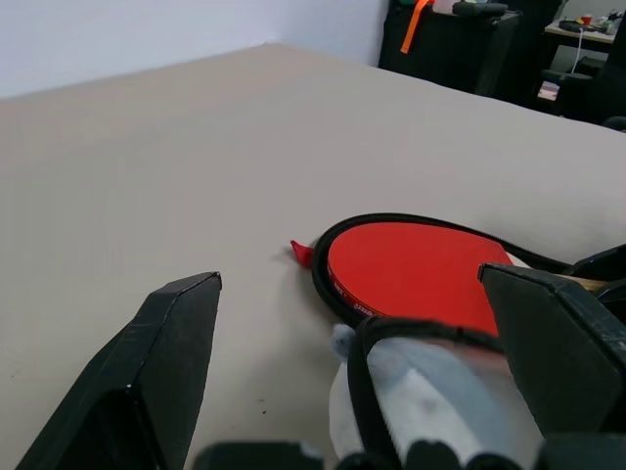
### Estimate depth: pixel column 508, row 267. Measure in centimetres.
9.7

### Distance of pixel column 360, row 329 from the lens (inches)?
5.2

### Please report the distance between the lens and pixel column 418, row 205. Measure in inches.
13.7

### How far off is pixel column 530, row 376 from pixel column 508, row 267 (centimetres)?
2.8

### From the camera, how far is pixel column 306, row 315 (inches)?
9.1

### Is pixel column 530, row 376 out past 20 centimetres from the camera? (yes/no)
no

